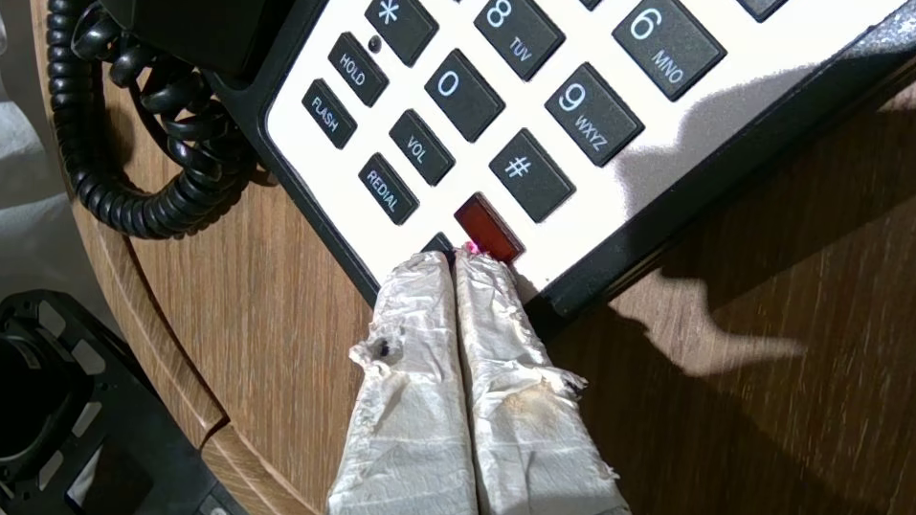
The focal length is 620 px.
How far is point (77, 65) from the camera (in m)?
0.218
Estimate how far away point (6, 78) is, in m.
0.377
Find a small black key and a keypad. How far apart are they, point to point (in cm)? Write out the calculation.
Small black key: pixel (673, 49), depth ~ 9.4 cm
Keypad: pixel (515, 25), depth ~ 10.7 cm
Offset across the image ~ 2.4 cm
Depth offset = 10.7 - 9.4 = 1.3 cm
Straight-line distance = sqrt(offset across the image**2 + depth offset**2) = sqrt(2.4**2 + 1.3**2) = 2.7 cm
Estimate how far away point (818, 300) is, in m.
0.127
